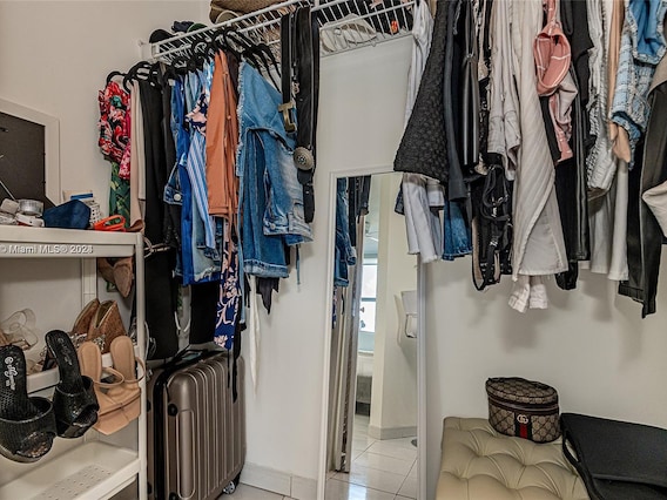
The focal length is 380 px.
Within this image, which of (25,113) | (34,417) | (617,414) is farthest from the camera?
(617,414)

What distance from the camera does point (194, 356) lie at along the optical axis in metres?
1.73

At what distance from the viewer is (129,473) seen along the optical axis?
48.3 inches

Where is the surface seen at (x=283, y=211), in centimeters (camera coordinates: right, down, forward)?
(-18, -13, 134)

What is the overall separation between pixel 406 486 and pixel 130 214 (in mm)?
1552

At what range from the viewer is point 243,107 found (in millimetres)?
1320

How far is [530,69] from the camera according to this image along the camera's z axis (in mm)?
958

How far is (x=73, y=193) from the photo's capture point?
137cm

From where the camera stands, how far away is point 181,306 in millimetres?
1715

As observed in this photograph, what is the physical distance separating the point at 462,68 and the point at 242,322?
115cm

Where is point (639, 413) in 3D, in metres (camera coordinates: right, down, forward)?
(1.09, 0.58, 1.41)

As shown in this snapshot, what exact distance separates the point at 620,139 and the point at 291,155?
3.08 ft

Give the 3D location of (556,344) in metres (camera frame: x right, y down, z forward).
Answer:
(0.85, 0.36, 1.50)

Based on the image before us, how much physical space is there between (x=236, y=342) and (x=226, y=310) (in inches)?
11.1

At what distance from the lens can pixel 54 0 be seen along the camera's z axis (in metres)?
1.31

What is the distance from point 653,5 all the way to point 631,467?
1.16m

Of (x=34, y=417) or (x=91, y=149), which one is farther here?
(x=91, y=149)

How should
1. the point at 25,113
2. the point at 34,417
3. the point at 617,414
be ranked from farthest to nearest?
1. the point at 617,414
2. the point at 25,113
3. the point at 34,417

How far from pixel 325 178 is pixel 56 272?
3.68ft

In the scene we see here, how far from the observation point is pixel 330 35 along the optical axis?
1604 mm

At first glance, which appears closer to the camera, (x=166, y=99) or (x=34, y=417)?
(x=34, y=417)

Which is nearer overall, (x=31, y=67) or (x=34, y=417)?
(x=34, y=417)

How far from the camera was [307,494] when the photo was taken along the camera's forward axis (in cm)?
176
